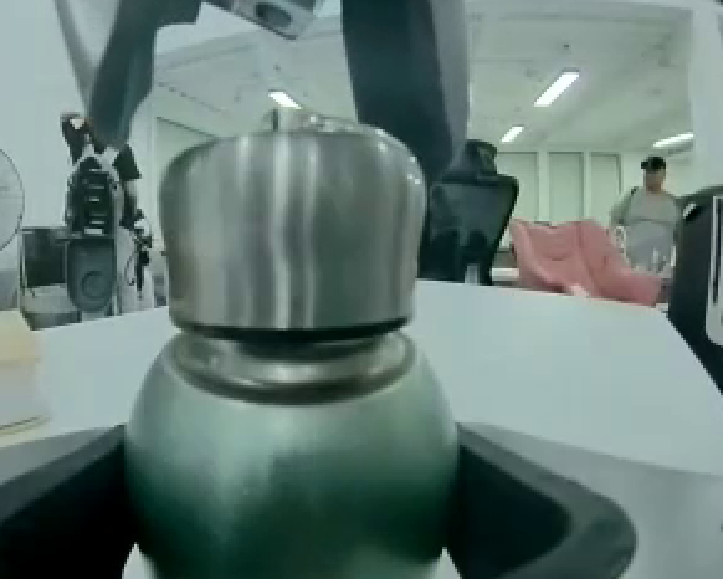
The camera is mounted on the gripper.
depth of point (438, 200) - 1.419 metres
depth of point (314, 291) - 0.064 metres
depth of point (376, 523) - 0.068 metres
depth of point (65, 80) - 2.360 metres
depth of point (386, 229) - 0.069 metres
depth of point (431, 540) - 0.080 metres
